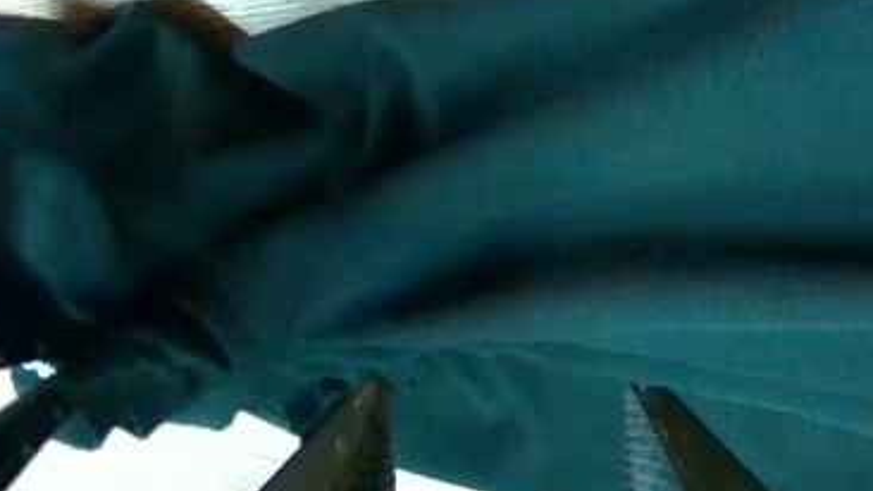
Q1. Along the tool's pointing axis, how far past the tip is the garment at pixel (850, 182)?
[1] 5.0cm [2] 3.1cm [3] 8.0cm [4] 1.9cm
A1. 3

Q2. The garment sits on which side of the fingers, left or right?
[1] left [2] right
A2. 2

